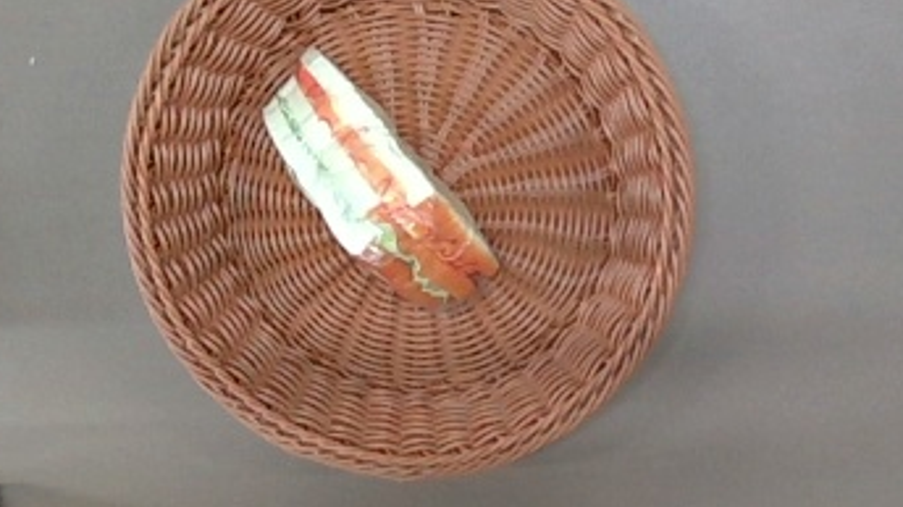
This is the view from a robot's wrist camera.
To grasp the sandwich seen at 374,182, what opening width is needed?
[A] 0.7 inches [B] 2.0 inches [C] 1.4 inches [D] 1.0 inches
B
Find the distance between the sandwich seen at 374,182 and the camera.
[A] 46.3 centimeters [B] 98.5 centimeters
A
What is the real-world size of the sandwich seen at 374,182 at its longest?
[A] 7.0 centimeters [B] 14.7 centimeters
B
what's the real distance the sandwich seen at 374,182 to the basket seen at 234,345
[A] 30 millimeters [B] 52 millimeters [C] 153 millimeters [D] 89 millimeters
C
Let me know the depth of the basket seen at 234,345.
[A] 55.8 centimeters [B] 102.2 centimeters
A
